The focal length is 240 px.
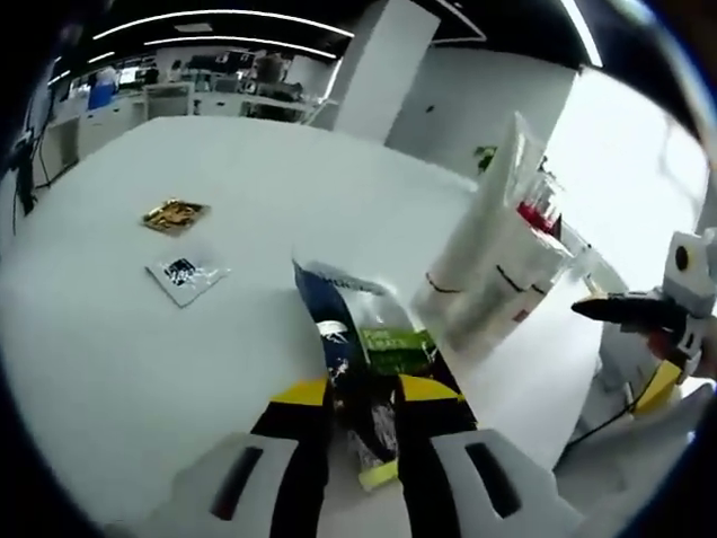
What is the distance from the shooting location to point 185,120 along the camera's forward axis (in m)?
0.562

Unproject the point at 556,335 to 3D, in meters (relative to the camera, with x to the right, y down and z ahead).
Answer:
(0.321, 0.109, 0.278)

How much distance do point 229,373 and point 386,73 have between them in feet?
10.057

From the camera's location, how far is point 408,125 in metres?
3.040

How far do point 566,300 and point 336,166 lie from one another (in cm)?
65.6

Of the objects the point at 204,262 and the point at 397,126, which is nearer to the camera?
the point at 204,262

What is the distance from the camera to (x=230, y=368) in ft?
0.393

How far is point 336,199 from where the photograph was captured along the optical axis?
354 millimetres

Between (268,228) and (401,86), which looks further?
(401,86)

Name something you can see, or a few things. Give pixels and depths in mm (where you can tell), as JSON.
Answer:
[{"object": "round white table", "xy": [133, 335]}, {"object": "green-and-blue sachet", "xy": [364, 342]}, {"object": "white pillar", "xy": [377, 65], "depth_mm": 1974}]

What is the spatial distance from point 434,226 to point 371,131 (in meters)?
2.716

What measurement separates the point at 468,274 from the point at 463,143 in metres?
2.900

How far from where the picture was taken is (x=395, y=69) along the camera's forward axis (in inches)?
80.81

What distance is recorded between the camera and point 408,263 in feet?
0.911

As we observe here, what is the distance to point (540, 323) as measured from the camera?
28.7 cm

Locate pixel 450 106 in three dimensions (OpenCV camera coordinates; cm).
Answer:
(118.2, -211.1, 241.0)

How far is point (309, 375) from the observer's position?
0.450ft

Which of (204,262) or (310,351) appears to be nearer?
(310,351)
